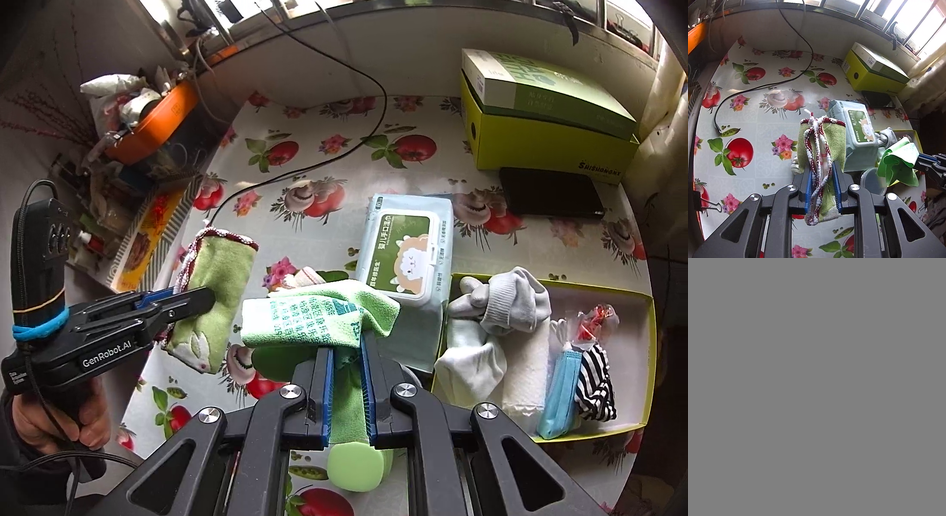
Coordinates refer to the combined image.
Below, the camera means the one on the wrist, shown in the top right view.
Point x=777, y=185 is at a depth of 22.1 cm.
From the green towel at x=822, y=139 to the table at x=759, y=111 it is 23.2 cm.
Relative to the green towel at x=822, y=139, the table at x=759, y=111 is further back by 16.8 cm.
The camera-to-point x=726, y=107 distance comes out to 25.5 cm.
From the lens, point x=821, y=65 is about 43.2 cm away.
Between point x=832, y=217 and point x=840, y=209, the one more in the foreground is point x=840, y=209.
